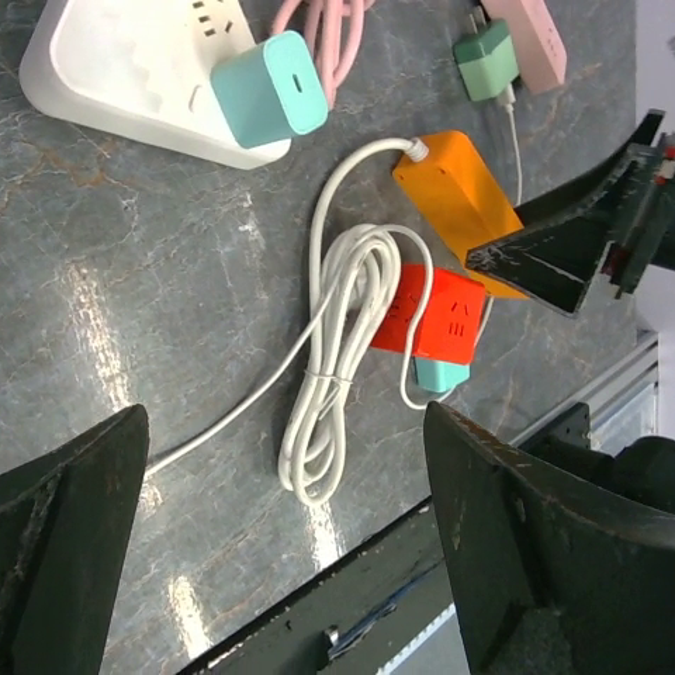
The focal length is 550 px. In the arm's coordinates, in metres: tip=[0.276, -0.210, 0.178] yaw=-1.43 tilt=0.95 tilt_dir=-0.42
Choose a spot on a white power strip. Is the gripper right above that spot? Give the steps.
White power strip: at (118, 66)
Spot straight below the gripper: (93, 344)
Gap right in the picture ≈ 0.001 m
Gap up in the picture ≈ 0.123 m
Picture right, in the arm's axes = (cos(yaw), sin(yaw)) = (cos(-1.43), sin(-1.43)) = (0.140, -0.990)
Picture up, in the arm's axes = (-sin(yaw), cos(yaw)) = (0.990, 0.140)
Move = gap right × picture right + gap up × picture up = 0.001 × (0.140, -0.990) + 0.123 × (0.990, 0.140) = (0.122, 0.016) m
New position = tip + move = (0.276, -0.210) + (0.122, 0.016) = (0.398, -0.194) m
Distance to move = √(0.122² + 0.016²) = 0.123 m
Lined up (within 0.02 m)? 0.123 ≥ 0.02, so no
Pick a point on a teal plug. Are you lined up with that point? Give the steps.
Teal plug: at (269, 90)
Spot straight below the gripper: (93, 344)
Gap right in the picture ≈ 0.059 m
Gap up in the picture ≈ 0.116 m
Picture right, in the arm's axes = (cos(yaw), sin(yaw)) = (cos(-1.43), sin(-1.43)) = (0.140, -0.990)
Picture up, in the arm's axes = (-sin(yaw), cos(yaw)) = (0.990, 0.140)
Move = gap right × picture right + gap up × picture up = 0.059 × (0.140, -0.990) + 0.116 × (0.990, 0.140) = (0.123, -0.042) m
New position = tip + move = (0.276, -0.210) + (0.123, -0.042) = (0.399, -0.252) m
Distance to move = √(0.123² + (-0.042)²) = 0.130 m
Lined up (within 0.02 m)? 0.130 ≥ 0.02, so no
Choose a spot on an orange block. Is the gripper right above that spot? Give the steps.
Orange block: at (453, 189)
Spot straight below the gripper: (93, 344)
Gap right in the picture ≈ 0.235 m
Gap up in the picture ≈ 0.093 m
Picture right, in the arm's axes = (cos(yaw), sin(yaw)) = (cos(-1.43), sin(-1.43)) = (0.140, -0.990)
Picture up, in the arm's axes = (-sin(yaw), cos(yaw)) = (0.990, 0.140)
Move = gap right × picture right + gap up × picture up = 0.235 × (0.140, -0.990) + 0.093 × (0.990, 0.140) = (0.125, -0.220) m
New position = tip + move = (0.276, -0.210) + (0.125, -0.220) = (0.401, -0.430) m
Distance to move = √(0.125² + (-0.220)²) = 0.253 m
Lined up (within 0.02 m)? 0.253 ≥ 0.02, so no
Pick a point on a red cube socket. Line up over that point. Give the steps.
Red cube socket: at (449, 324)
Spot straight below the gripper: (93, 344)
Gap right in the picture ≈ 0.213 m
Gap up in the picture ≈ 0.001 m
Picture right, in the arm's axes = (cos(yaw), sin(yaw)) = (cos(-1.43), sin(-1.43)) = (0.140, -0.990)
Picture up, in the arm's axes = (-sin(yaw), cos(yaw)) = (0.990, 0.140)
Move = gap right × picture right + gap up × picture up = 0.213 × (0.140, -0.990) + 0.001 × (0.990, 0.140) = (0.031, -0.211) m
New position = tip + move = (0.276, -0.210) + (0.031, -0.211) = (0.307, -0.421) m
Distance to move = √(0.031² + (-0.211)²) = 0.213 m
Lined up to begin with (within 0.02 m)? 0.213 ≥ 0.02, so no
